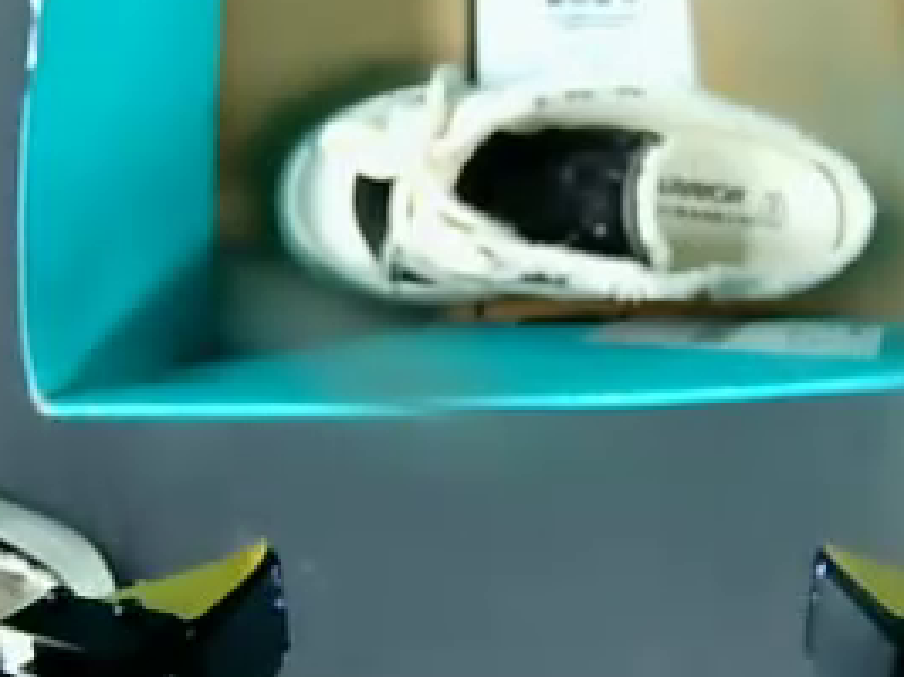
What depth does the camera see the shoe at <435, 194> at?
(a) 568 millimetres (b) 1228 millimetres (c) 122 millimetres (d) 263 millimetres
(d) 263 millimetres
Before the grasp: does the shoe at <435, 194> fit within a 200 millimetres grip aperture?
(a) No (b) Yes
(b) Yes
